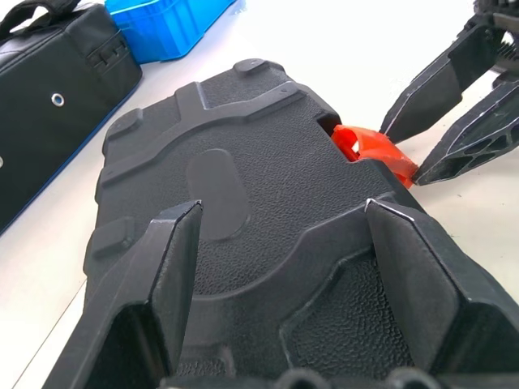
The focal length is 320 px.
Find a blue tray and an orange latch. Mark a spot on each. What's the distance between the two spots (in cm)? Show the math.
Blue tray: pixel (170, 25), depth ≈ 44.0 cm
Orange latch: pixel (369, 149), depth ≈ 14.4 cm
Difference across the image ≈ 27.7 cm
Depth difference = 44.0 - 14.4 = 29.6 cm
Distance = √(difference across the image² + depth difference²) = √(27.7² + 29.6²) = 40.5 cm
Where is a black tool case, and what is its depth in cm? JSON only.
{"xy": [242, 203], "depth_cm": 13.4}
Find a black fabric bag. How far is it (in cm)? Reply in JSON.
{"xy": [48, 80], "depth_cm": 32.7}
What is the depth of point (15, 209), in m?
0.301
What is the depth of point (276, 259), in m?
0.111
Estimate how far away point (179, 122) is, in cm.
19.1
